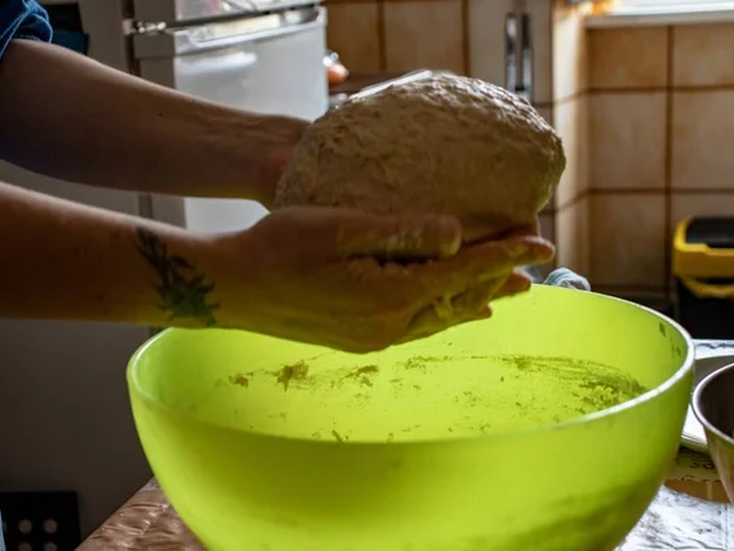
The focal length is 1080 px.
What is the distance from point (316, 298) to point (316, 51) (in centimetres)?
125

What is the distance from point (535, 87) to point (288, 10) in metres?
0.68

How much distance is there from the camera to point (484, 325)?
2.43 ft

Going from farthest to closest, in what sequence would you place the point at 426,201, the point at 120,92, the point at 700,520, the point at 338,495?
the point at 120,92 > the point at 700,520 > the point at 426,201 > the point at 338,495

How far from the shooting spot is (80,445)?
1.45 m

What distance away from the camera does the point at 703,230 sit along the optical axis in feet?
7.28

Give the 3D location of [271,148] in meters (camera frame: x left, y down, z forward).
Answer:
(0.07, -0.09, 0.77)

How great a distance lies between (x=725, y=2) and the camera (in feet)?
7.57

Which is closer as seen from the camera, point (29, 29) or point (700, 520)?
point (700, 520)

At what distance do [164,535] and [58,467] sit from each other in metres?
0.81

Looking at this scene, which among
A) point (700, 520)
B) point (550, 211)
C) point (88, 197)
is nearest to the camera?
point (700, 520)

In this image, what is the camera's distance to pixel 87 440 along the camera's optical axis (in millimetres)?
1445

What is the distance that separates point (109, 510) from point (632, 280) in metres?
1.38

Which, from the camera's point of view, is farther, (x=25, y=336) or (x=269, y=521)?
(x=25, y=336)

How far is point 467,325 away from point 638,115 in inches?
67.2

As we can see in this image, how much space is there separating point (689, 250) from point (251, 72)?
102cm

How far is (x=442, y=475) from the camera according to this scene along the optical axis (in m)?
0.48

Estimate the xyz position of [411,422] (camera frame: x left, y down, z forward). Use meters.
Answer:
(-0.03, 0.10, 0.74)

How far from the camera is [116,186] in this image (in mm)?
840

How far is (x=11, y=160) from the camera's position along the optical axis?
872 mm

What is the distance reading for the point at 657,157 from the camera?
2333 millimetres

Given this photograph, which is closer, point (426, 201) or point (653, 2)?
point (426, 201)

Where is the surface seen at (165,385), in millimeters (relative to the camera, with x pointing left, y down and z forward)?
(119, 65, 637)
